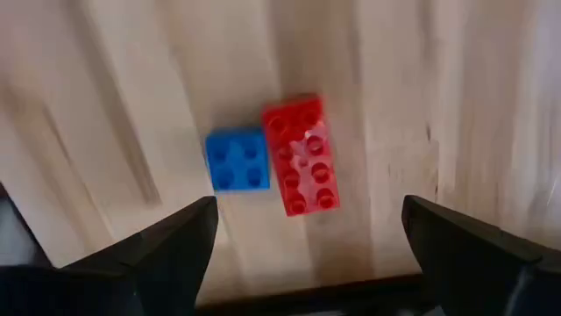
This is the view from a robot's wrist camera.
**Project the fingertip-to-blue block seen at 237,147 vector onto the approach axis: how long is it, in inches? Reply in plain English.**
The blue block seen at 237,147 lies ahead of the gripper tips, along the gripper axis, by 2 in.

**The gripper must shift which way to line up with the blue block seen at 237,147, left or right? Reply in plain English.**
To reach the blue block seen at 237,147, the hand has to go left.

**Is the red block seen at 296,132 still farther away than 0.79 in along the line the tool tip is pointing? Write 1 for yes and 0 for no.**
1

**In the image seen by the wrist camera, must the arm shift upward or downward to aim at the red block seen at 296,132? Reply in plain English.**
In the gripper's camera frame, the direction toward the red block seen at 296,132 is up.

